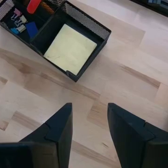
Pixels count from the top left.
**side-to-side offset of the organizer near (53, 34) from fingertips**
Left by 6.2 cm

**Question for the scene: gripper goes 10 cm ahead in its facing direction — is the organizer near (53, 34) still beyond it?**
Yes

